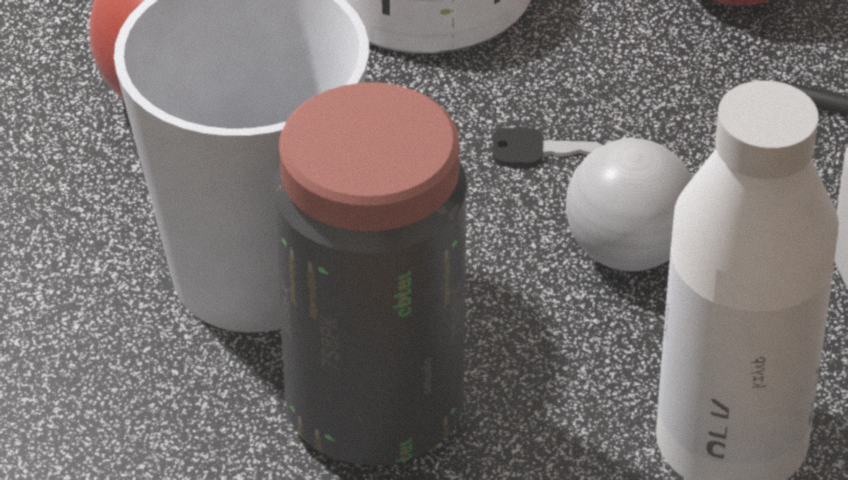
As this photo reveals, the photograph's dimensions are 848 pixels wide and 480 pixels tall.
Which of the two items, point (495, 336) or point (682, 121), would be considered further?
point (682, 121)

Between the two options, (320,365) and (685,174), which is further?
(685,174)

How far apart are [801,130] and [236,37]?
225 mm

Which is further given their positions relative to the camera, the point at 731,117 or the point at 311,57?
the point at 311,57

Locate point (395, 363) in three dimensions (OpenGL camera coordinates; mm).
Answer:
(-9, -40, -919)

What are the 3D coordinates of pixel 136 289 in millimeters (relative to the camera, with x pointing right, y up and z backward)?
(-102, -18, -1019)

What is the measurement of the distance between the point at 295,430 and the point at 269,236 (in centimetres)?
6.6

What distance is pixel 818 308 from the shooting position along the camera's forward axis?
903 millimetres

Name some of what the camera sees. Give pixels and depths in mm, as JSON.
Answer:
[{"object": "key", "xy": [532, 147], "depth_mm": 1067}, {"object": "jar", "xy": [372, 272], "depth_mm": 889}]

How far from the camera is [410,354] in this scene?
3.015ft

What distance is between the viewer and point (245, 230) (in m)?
0.960

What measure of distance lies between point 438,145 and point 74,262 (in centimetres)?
19.5

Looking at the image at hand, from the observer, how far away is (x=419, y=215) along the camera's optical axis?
0.882m

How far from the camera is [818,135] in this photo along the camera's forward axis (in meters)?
1.076

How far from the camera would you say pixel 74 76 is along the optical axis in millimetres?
1100

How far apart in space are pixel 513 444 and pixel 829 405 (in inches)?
4.31

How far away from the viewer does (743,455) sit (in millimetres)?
938

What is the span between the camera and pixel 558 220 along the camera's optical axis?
1.043m
